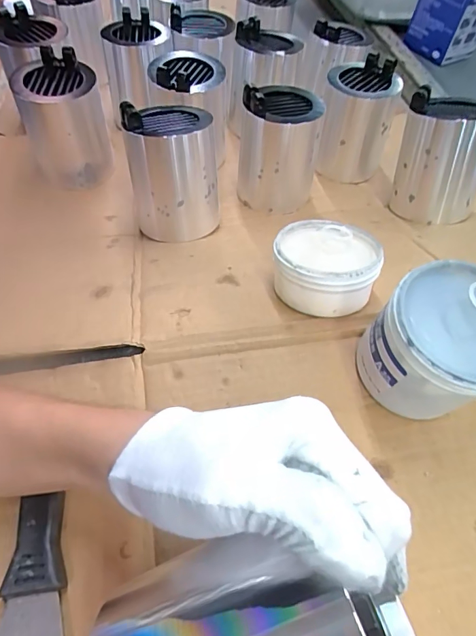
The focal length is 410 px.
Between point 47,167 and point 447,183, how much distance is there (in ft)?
1.503

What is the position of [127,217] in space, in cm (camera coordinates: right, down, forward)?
(-13.0, -11.8, 48.5)

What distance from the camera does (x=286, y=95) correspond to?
1.471 ft

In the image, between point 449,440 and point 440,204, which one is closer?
point 449,440

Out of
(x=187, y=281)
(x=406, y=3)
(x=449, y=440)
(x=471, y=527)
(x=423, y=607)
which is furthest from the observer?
(x=406, y=3)

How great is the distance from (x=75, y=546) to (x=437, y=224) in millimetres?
457

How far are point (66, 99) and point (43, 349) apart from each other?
27.6 cm

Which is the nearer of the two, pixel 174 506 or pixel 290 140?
pixel 174 506

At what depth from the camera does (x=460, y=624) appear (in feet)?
0.757

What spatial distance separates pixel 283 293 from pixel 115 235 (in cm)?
23.2

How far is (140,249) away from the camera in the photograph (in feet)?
1.413

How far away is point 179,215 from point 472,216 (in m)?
0.335

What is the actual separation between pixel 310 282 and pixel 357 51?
0.420 m

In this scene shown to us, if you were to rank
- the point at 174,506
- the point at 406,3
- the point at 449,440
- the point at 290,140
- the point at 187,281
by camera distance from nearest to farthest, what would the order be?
1. the point at 174,506
2. the point at 449,440
3. the point at 187,281
4. the point at 290,140
5. the point at 406,3

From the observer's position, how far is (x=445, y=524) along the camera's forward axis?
0.846 ft

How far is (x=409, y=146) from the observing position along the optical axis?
17.24 inches

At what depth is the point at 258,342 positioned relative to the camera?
1.025 ft

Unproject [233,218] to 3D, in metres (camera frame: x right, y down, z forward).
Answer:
(-0.005, -0.118, 0.487)

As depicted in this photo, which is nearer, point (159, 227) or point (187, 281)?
point (187, 281)

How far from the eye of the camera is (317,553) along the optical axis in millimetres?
119

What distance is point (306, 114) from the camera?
42.9cm

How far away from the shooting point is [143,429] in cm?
18.3

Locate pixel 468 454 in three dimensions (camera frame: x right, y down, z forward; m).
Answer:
(0.158, 0.093, 0.282)
